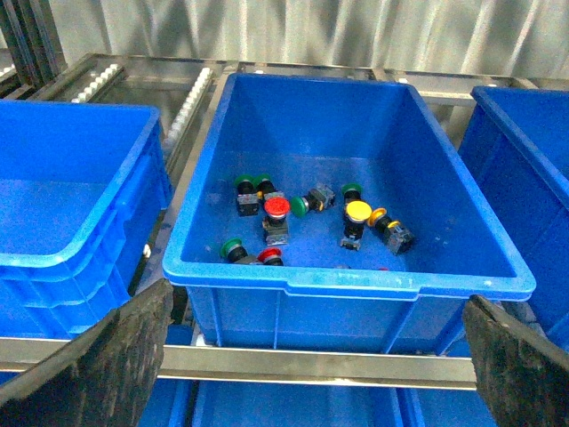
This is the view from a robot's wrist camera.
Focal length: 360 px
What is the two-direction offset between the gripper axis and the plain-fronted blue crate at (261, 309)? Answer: left by 33 millimetres, down by 209 millimetres
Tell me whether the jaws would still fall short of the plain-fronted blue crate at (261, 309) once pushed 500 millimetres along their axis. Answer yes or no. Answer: no
